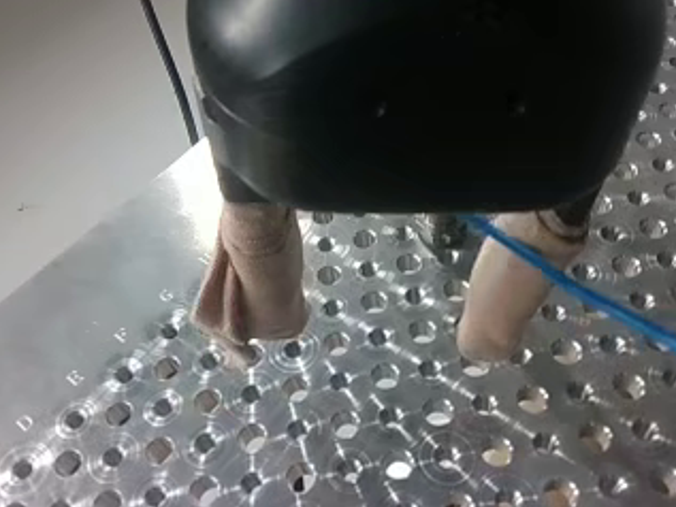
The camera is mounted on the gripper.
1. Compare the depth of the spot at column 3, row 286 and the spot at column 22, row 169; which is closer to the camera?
spot at column 3, row 286
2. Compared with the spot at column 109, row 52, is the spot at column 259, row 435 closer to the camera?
Yes
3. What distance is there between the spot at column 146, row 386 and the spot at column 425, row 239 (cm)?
10.8
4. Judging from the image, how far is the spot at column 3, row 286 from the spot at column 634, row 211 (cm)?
115.4
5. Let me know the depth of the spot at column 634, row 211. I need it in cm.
22.9
